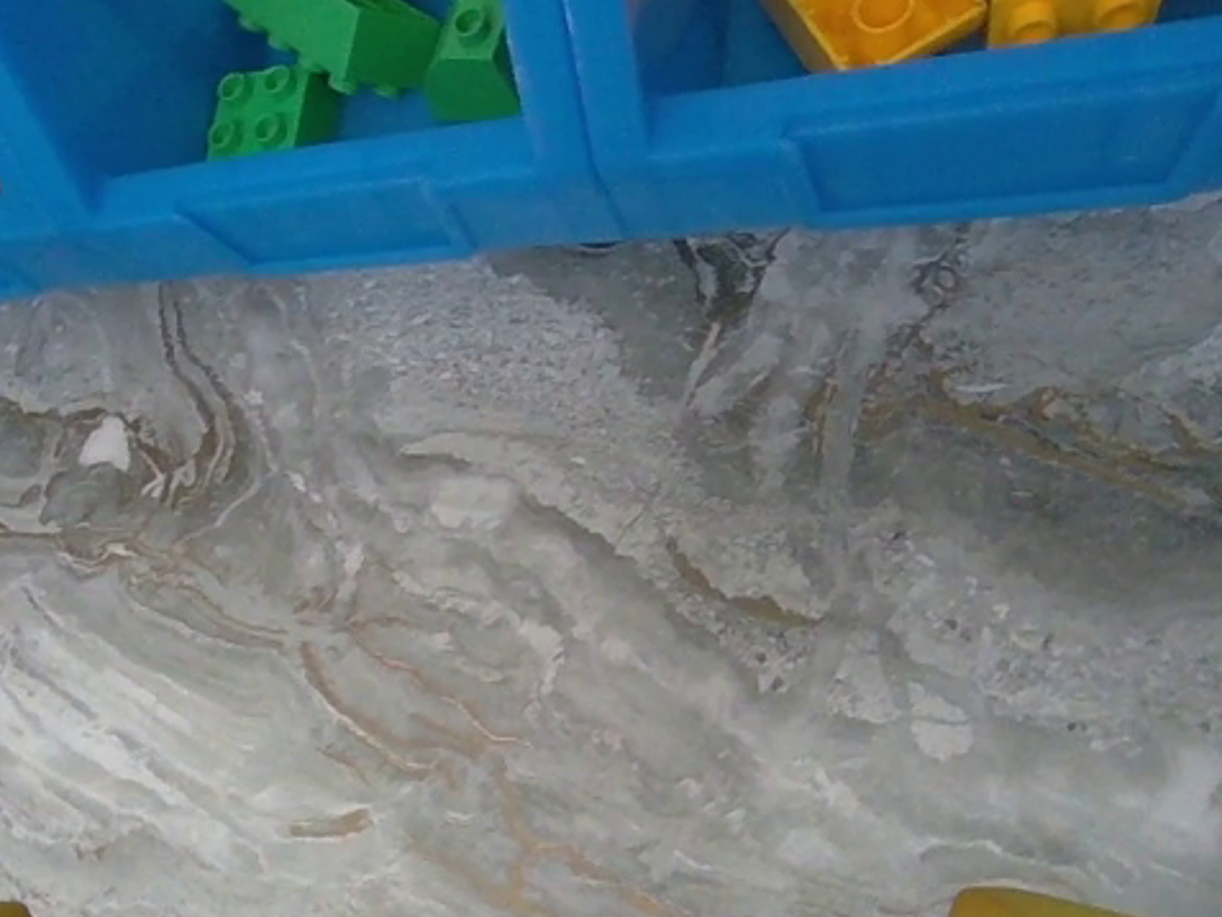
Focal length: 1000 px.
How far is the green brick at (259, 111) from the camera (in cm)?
30.5
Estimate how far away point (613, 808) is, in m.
0.233
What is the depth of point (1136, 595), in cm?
20.2
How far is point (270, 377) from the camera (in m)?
0.303
